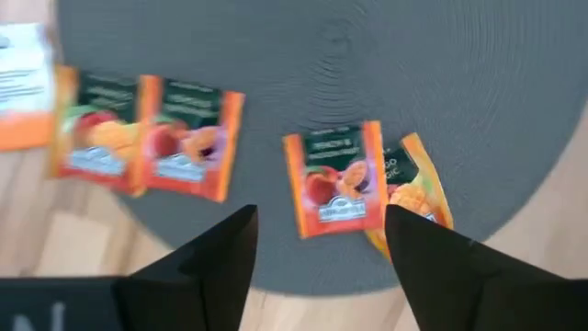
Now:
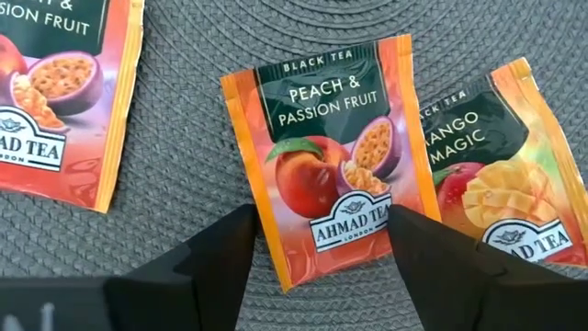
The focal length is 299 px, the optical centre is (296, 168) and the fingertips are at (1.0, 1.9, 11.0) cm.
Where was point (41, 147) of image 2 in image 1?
[194, 172]
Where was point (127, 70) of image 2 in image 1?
[232, 134]
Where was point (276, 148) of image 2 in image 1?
[306, 170]
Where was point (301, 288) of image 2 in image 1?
[313, 237]
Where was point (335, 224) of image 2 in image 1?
[330, 210]
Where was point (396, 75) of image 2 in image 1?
[372, 141]
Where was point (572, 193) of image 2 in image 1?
[440, 199]
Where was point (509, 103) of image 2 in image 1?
[411, 155]
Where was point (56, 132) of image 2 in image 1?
[201, 164]
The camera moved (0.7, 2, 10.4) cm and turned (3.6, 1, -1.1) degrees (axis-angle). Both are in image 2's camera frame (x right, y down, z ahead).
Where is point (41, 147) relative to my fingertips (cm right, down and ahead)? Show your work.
Same point in image 1: (194, 172)
Lens distortion: small
Corrected for the turn = (194, 172) rotated by (-3.6, -1, 1.1) degrees = (188, 189)
Shift in x = 188 − 41 = 147 px
Pixels from centre = 188 − 296 = -108 px
Depth = (focal length × move right − pixels from centre × move ahead) / shift = (299 × 0.7 − (-108) × 10.4) / 147 = (209.3 − (-1123.2)) / 147 = 1332.5 / 147 = 9.1 cm
Right of the camera = (x − centre x) × depth / focal length = (41 − 296) × 9.1 / 299 = -7.8 cm
Down from the camera = (y − centre y) × depth / focal length = (147 − 168) × 9.1 / 299 = -0.6 cm
From the fingertips = (right, down, depth) − fingertips = (-7.8, -0.6, 9.1) − (1.0, 1.9, 11.0) = (-8.8, -2.5, -1.9) cm
If I closed now, would that point be between the fingertips? no
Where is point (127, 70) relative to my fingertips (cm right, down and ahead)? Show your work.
Same point in image 1: (232, 134)
Lens distortion: small
Corrected for the turn = (232, 134) rotated by (-3.6, -1, 1.1) degrees = (227, 152)
Shift in x = 227 − 127 = 100 px
Pixels from centre = 227 − 296 = -69 px
Depth = (focal length × move right − pixels from centre × move ahead) / shift = (299 × 0.7 − (-69) × 10.4) / 100 = (209.3 − (-717.6)) / 100 = 926.9 / 100 = 9.3 cm
Right of the camera = (x − centre x) × depth / focal length = (127 − 296) × 9.3 / 299 = -5.3 cm
Down from the camera = (y − centre y) × depth / focal length = (70 − 168) × 9.3 / 299 = -3.0 cm
From the fingertips = (right, down, depth) − fingertips = (-5.3, -3.0, 9.3) − (1.0, 1.9, 11.0) = (-6.3, -4.9, -1.7) cm
If I closed now, would that point be between the fingertips? no
